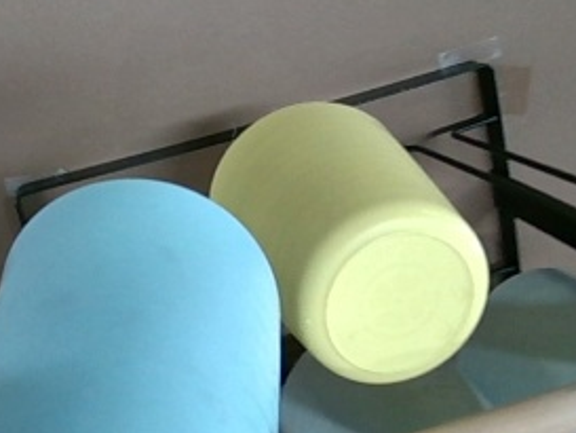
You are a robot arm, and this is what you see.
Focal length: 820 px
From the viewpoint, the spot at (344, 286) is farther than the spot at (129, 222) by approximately 2.5 in.
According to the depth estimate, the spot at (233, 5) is 14.2 in from the camera.
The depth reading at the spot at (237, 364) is 6.0 in.
